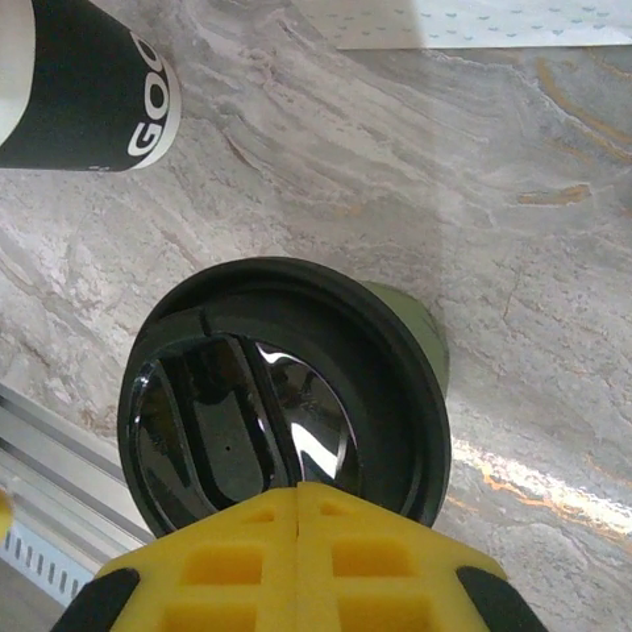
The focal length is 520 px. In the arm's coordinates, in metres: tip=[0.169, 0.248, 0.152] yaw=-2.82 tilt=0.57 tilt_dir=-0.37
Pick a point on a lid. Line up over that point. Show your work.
Lid: at (282, 395)
Where the gripper would land: (330, 479)
Gap right in the picture ≈ -0.011 m
Gap up in the picture ≈ 0.017 m
Picture right, in the arm's axes = (cos(yaw), sin(yaw)) = (cos(-2.82), sin(-2.82)) = (-0.949, -0.316)
Picture up, in the arm's axes = (-sin(yaw), cos(yaw)) = (0.316, -0.949)
Move = gap right × picture right + gap up × picture up = -0.011 × (-0.949, -0.316) + 0.017 × (0.316, -0.949) = (0.016, -0.013) m
Goal = tip + move = (0.169, 0.248) + (0.016, -0.013) = (0.185, 0.235) m
Length of the move = √(0.016² + (-0.013)²) = 0.021 m
Already lined up (within 0.02 m)? 0.021 ≥ 0.02, so no
